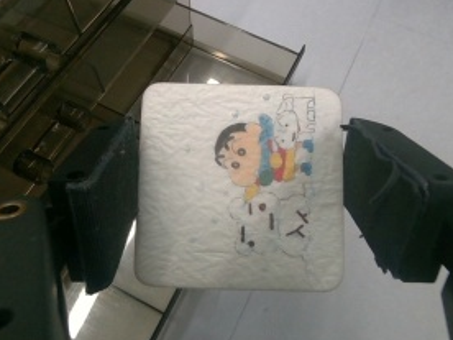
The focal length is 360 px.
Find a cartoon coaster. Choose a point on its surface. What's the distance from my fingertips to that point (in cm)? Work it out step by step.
Where the fingertips would meet: pixel (232, 162), depth ≈ 10.8 cm
Cartoon coaster: pixel (238, 222), depth ≈ 8.9 cm
Ahead = object depth − fingertip depth = 8.9 − 10.8 = -1.9 cm
Right of the fingertips ≈ 0.1 cm
Down from the fingertips ≈ 1.6 cm
Total distance = √(ahead² + right² + down²) = √((-1.9)² + 0.1² + 1.6²) = 2.5 cm
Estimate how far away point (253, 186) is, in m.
0.089
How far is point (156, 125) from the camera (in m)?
0.093
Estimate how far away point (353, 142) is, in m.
0.091
